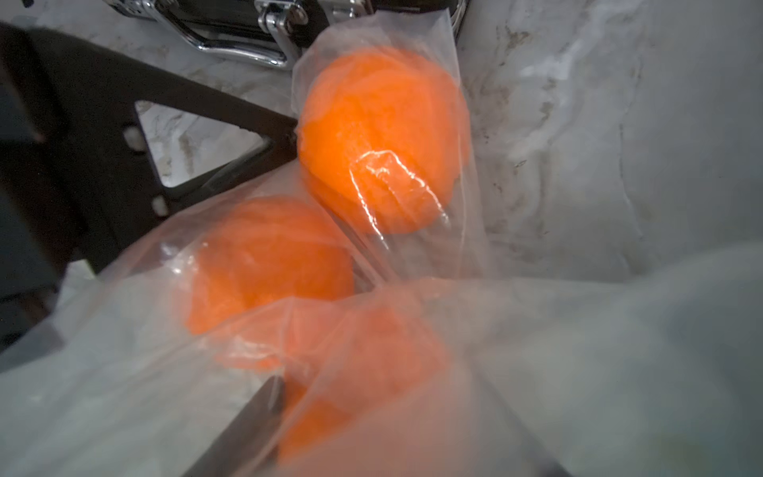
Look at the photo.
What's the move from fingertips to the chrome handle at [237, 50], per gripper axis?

left 103 mm, up 114 mm and forward 166 mm

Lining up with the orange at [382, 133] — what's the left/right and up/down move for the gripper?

right 2 mm and up 75 mm

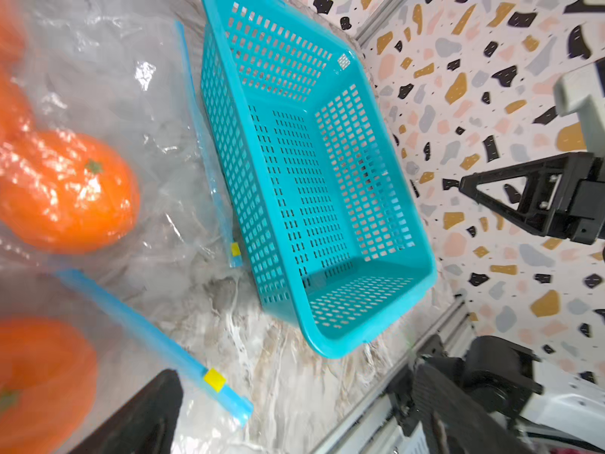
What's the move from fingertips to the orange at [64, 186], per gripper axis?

left 131 mm, up 47 mm and forward 77 mm

